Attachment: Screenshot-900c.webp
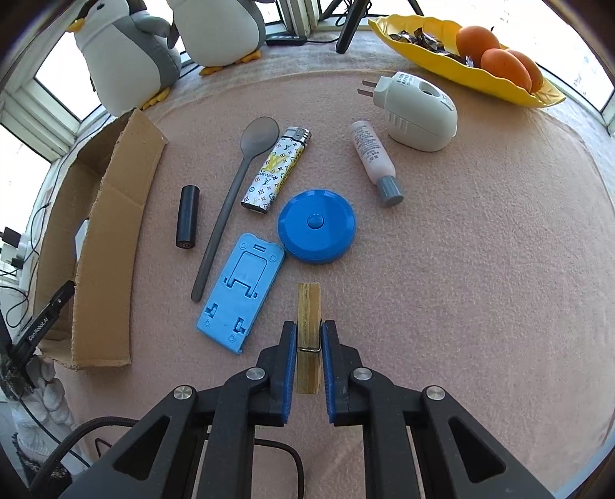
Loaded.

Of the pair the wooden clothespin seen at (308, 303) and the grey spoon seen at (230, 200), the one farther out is the grey spoon.
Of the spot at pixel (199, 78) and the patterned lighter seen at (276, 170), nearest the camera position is the patterned lighter seen at (276, 170).
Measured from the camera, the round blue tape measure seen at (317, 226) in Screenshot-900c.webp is 0.145 m away.
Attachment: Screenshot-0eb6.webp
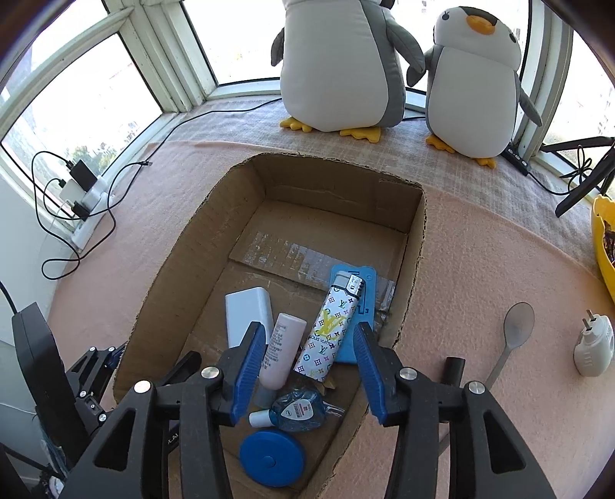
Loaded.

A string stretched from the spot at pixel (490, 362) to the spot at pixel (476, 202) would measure 0.173 m.
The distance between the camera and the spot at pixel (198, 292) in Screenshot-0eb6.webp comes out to 0.200 m.
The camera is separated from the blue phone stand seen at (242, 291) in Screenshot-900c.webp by 0.150 m.
